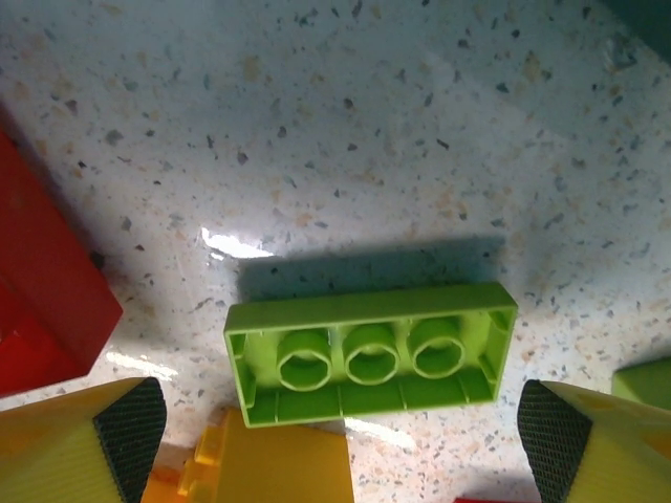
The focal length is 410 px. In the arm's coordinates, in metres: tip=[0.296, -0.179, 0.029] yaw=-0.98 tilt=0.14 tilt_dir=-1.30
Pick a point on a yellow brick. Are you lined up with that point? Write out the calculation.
Yellow brick: pixel (278, 461)
Spot straight below the gripper: (337, 380)
Gap right in the picture ≈ -0.016 m
Gap up in the picture ≈ -0.026 m
Picture right, in the arm's axes = (cos(yaw), sin(yaw)) = (cos(-0.98), sin(-0.98)) = (0.557, -0.830)
Picture up, in the arm's axes = (-sin(yaw), cos(yaw)) = (0.830, 0.557)
Move = gap right × picture right + gap up × picture up = -0.016 × (0.557, -0.830) + (-0.026) × (0.830, 0.557) = (-0.030, -0.001) m
Goal = tip + move = (0.296, -0.179) + (-0.030, -0.001) = (0.266, -0.180) m
Distance to move = √((-0.030)² + (-0.001)²) = 0.030 m
Lined up (within 0.02 m)? 0.030 ≥ 0.02, so no
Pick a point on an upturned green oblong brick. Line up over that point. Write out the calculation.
Upturned green oblong brick: pixel (372, 362)
Spot straight below the gripper: (337, 380)
Gap right in the picture ≈ 0.009 m
Gap up in the picture ≈ 0.002 m
Picture right, in the arm's axes = (cos(yaw), sin(yaw)) = (cos(-0.98), sin(-0.98)) = (0.557, -0.830)
Picture up, in the arm's axes = (-sin(yaw), cos(yaw)) = (0.830, 0.557)
Move = gap right × picture right + gap up × picture up = 0.009 × (0.557, -0.830) + 0.002 × (0.830, 0.557) = (0.007, -0.006) m
Goal = tip + move = (0.296, -0.179) + (0.007, -0.006) = (0.303, -0.185) m
Distance to move = √(0.007² + (-0.006)²) = 0.009 m
Lined up already (within 0.02 m)? 0.009 < 0.02, so yes
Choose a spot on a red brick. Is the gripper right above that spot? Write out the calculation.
Red brick: pixel (42, 304)
Spot straight below the gripper: (337, 380)
Gap right in the picture ≈ -0.052 m
Gap up in the picture ≈ 0.034 m
Picture right, in the arm's axes = (cos(yaw), sin(yaw)) = (cos(-0.98), sin(-0.98)) = (0.557, -0.830)
Picture up, in the arm's axes = (-sin(yaw), cos(yaw)) = (0.830, 0.557)
Move = gap right × picture right + gap up × picture up = -0.052 × (0.557, -0.830) + 0.034 × (0.830, 0.557) = (-0.001, 0.062) m
Goal = tip + move = (0.296, -0.179) + (-0.001, 0.062) = (0.295, -0.117) m
Distance to move = √((-0.001)² + 0.062²) = 0.062 m
Lined up (within 0.02 m)? 0.062 ≥ 0.02, so no
